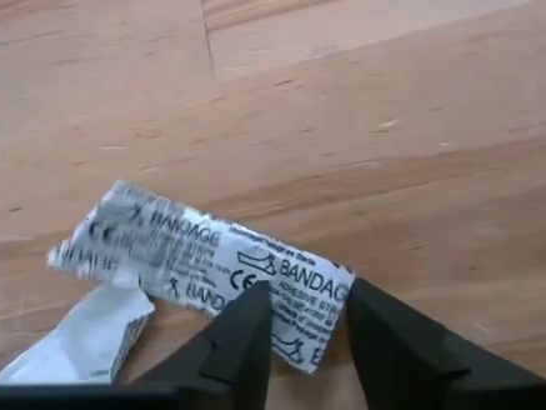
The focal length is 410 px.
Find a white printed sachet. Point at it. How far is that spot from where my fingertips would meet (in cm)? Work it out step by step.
Where the fingertips would meet: pixel (316, 294), depth ≈ 10.9 cm
White printed sachet: pixel (198, 256), depth ≈ 10.8 cm
Forward = object depth - fingertip depth = 10.8 - 10.9 = -0.1 cm
Right of the fingertips ≈ -3.2 cm
Down from the fingertips ≈ -1.0 cm
Total distance = sqrt(forward^2 + right^2 + down^2) = sqrt((-0.1)^2 + (-3.2)^2 + (-1.0)^2) = 3.4 cm
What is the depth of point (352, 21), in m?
0.109
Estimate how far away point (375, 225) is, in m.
0.105
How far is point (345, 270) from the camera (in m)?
0.101
